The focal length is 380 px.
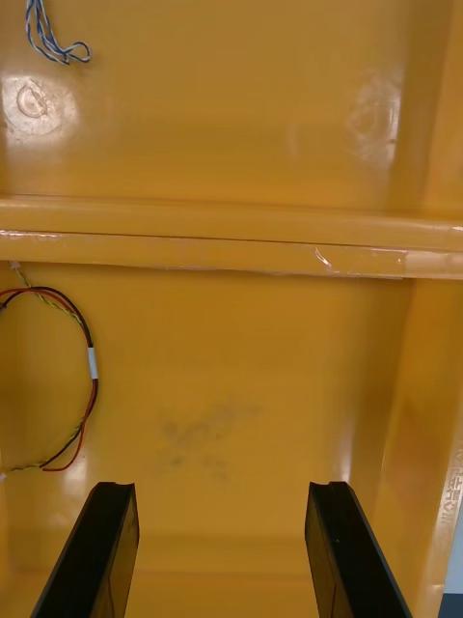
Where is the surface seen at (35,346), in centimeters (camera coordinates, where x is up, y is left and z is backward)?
(-2.7, 13.5, -27.2)

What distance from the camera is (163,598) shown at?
1.005ft

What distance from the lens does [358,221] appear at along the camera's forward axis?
0.191m

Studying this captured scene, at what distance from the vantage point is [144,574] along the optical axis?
32.0 cm

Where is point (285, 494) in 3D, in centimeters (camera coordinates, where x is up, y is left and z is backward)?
(-15.0, -5.0, -30.5)

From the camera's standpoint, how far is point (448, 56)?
23.2 cm

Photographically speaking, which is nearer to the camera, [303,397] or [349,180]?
[349,180]

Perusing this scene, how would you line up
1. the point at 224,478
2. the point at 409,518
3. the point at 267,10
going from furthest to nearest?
the point at 224,478
the point at 409,518
the point at 267,10

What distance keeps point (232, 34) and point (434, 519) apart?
323 millimetres

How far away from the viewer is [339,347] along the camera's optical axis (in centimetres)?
27.6

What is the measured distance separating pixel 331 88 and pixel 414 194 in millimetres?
87

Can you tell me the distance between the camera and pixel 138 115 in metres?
0.237

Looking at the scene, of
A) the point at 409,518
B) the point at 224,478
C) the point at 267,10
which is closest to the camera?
the point at 267,10

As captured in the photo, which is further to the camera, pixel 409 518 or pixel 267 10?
pixel 409 518

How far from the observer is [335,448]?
11.65 inches

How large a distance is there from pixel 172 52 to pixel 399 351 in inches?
9.85

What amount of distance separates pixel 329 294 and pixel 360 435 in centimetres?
11.6

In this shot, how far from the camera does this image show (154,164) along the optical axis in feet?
0.801

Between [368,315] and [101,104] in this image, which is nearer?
[101,104]

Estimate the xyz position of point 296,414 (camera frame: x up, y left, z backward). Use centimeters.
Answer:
(-8.0, -5.6, -28.9)

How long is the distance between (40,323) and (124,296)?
6.4cm

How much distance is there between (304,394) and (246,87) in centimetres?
21.2

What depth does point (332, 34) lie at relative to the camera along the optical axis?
0.746 feet
